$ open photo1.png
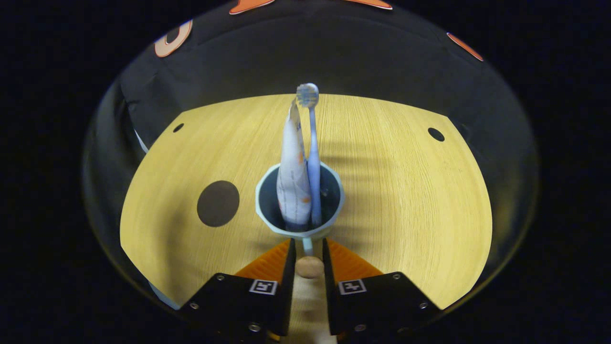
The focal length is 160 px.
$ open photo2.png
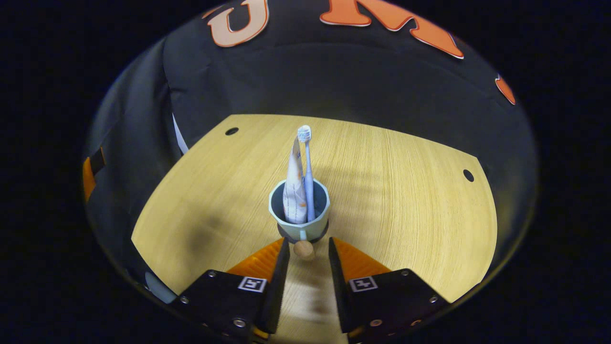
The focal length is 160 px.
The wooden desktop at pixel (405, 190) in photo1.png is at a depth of 7.9in.
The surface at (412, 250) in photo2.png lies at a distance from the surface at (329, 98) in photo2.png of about 17.7in.
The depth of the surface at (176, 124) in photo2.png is 18.5in.
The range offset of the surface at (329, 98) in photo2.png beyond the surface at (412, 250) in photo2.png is 5.7in.
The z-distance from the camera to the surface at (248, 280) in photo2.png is 2.8in.
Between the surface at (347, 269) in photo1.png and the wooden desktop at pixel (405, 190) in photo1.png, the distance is 6.8in.
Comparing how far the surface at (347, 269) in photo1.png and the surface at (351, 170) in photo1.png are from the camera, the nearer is the surface at (347, 269) in photo1.png.
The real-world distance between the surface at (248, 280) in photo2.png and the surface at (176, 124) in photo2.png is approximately 29.9in.
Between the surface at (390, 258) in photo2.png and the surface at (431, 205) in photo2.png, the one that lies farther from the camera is the surface at (431, 205) in photo2.png.
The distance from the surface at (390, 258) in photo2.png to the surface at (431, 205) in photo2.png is 6.7in.
